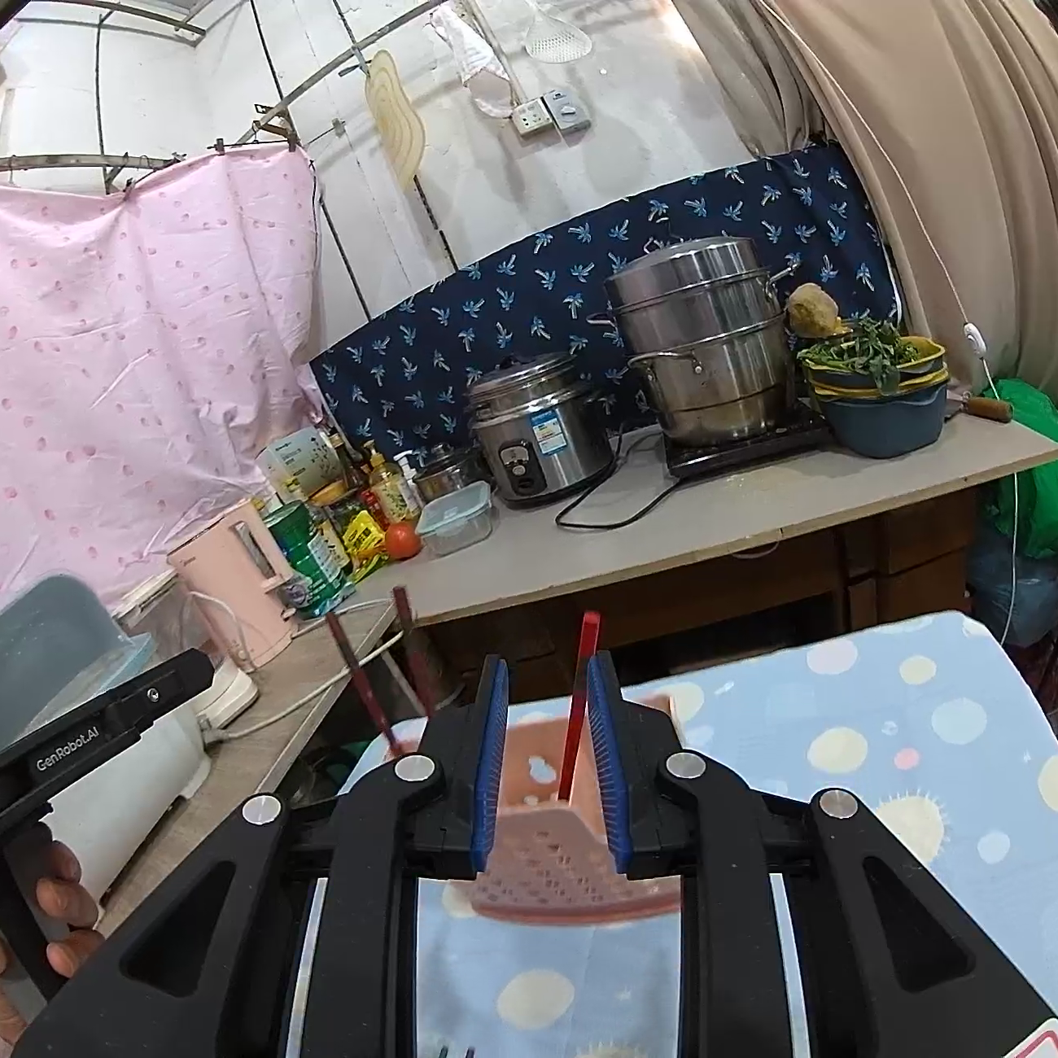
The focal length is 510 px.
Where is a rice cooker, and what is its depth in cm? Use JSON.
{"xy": [535, 417], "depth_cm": 88.7}
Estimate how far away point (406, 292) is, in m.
1.182
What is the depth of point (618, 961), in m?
0.237
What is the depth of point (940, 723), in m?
0.279
